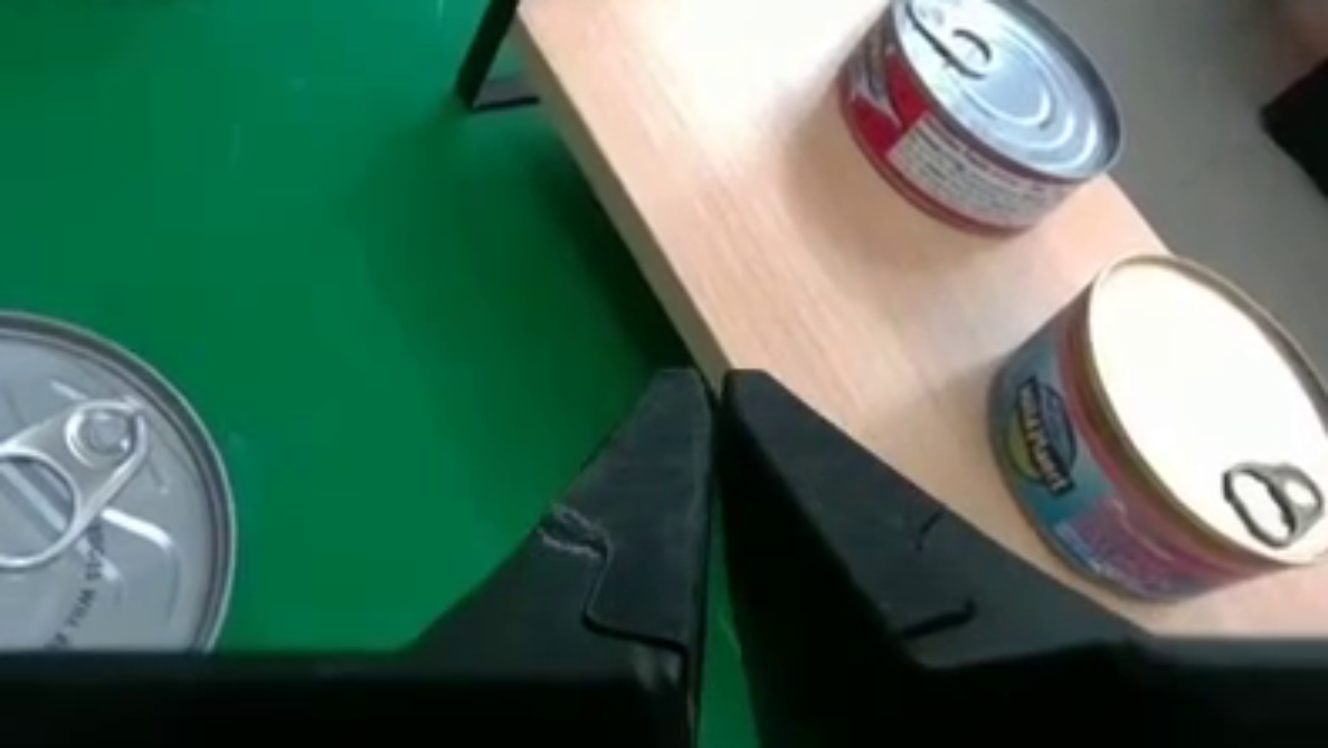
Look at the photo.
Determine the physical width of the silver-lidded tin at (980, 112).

3.0 in

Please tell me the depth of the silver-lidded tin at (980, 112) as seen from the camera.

12.7 in

